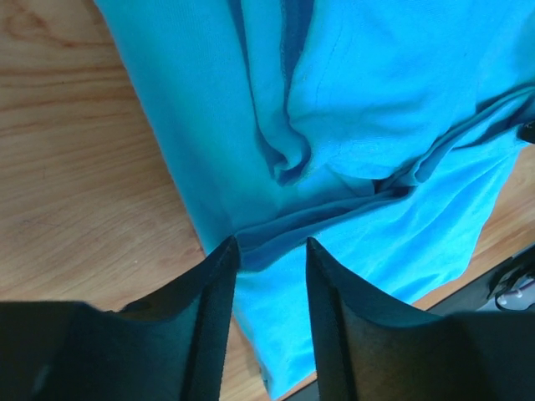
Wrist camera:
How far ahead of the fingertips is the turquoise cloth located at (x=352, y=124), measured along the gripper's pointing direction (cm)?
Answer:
Roughly 2.4 centimetres
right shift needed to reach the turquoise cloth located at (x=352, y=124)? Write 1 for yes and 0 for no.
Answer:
1
